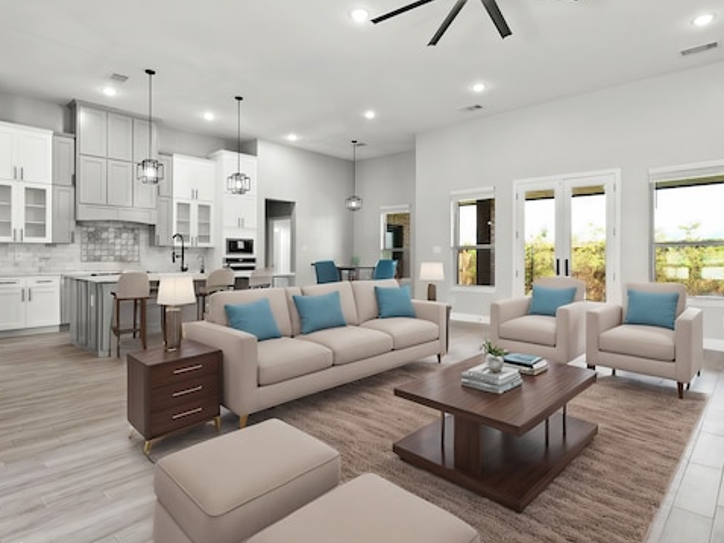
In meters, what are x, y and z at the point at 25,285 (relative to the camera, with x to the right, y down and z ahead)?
(-4.60, 0.19, 5.96)

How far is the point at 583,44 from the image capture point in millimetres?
4451

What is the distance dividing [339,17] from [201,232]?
16.7 feet

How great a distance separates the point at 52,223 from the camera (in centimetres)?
635

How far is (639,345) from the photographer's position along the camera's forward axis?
368 centimetres

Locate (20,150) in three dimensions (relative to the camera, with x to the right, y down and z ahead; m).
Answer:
(-4.74, -1.69, 5.98)

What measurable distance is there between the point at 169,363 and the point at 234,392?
0.46 metres

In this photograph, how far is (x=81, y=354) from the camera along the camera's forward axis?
197 inches

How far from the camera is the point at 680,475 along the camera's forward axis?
90.9 inches

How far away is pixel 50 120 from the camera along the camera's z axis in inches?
256

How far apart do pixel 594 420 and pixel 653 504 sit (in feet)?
3.31

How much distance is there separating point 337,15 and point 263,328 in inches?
118

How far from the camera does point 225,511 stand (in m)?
1.40

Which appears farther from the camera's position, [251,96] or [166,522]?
[251,96]

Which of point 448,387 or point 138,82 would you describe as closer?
point 448,387

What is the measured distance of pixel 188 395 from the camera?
8.98ft

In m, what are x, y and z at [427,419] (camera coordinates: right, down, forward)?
(0.46, 1.04, 3.05)

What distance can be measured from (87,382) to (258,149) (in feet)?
18.7

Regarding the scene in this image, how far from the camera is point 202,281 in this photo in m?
5.81

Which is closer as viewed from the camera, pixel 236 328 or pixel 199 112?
pixel 236 328

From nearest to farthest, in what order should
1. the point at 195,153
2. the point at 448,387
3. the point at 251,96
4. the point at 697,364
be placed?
the point at 448,387, the point at 697,364, the point at 251,96, the point at 195,153

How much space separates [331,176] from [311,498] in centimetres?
880

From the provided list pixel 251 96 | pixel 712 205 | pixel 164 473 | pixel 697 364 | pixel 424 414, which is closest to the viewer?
pixel 164 473
